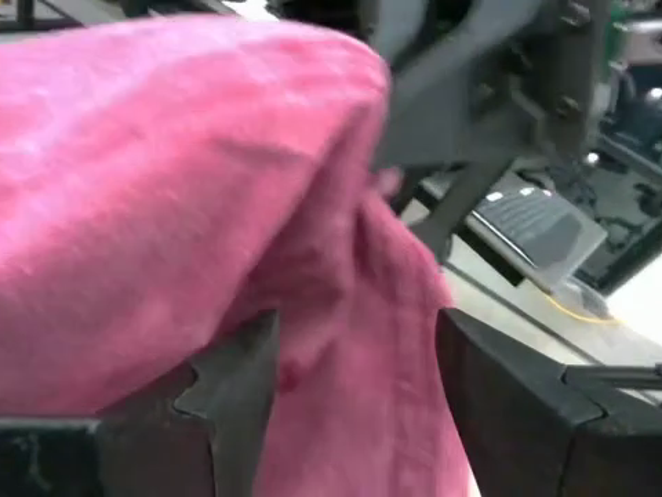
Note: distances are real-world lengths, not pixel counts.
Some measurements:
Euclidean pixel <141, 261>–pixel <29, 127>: 0.043 m.
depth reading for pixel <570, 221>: 1.285 m.
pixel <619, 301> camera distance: 3.305 m.
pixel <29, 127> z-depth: 0.092 m.
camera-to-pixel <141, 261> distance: 0.081 m.
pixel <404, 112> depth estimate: 0.121 m.
